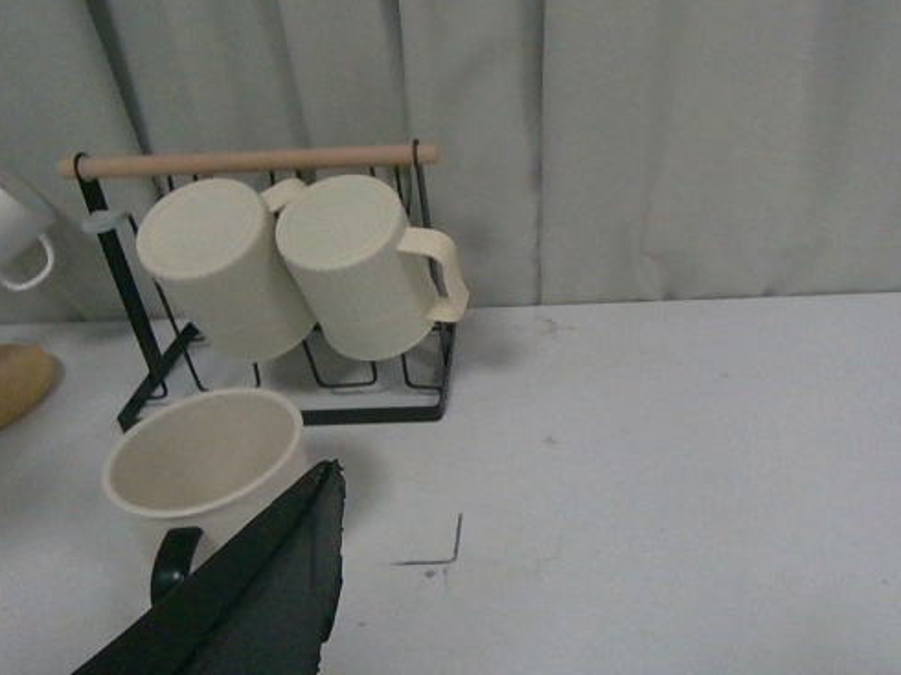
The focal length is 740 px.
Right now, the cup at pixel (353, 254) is 334mm from the gripper tips.
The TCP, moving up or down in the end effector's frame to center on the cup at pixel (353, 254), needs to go 113mm down.
